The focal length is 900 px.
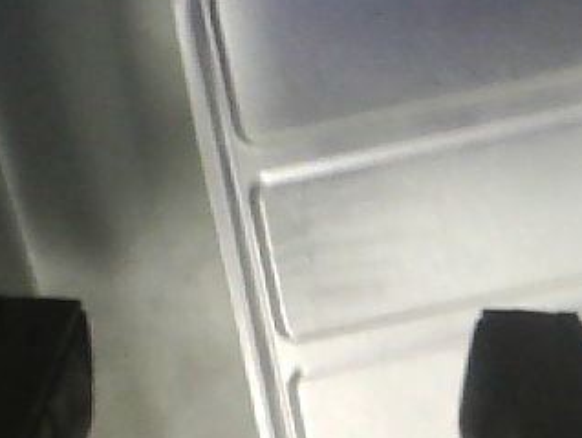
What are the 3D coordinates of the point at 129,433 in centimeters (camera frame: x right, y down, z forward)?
(-3.4, 4.5, 19.2)

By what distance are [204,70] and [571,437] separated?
0.288 feet

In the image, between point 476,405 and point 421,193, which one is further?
point 421,193

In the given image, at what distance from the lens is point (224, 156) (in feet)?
0.51

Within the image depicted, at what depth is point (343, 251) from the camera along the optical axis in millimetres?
163

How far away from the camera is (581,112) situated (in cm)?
17.0

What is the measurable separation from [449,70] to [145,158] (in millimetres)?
56

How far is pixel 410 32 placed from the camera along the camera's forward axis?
0.491 feet

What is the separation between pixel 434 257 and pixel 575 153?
0.116 ft

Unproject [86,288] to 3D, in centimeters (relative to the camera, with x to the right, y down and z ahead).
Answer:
(-4.0, 1.4, 17.7)

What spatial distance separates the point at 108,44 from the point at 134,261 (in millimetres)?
41

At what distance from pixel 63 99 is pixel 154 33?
24 mm

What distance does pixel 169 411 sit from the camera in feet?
0.63

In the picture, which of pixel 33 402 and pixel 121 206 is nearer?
pixel 33 402

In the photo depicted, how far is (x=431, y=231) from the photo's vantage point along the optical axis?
16.8 centimetres

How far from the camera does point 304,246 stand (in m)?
0.16

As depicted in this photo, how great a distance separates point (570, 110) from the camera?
0.17 metres

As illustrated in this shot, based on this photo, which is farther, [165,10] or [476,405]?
[165,10]

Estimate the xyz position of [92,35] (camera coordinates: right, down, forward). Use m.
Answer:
(-0.038, -0.035, 0.172)

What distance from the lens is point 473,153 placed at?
6.71 inches

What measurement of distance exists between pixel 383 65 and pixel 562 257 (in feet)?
0.20
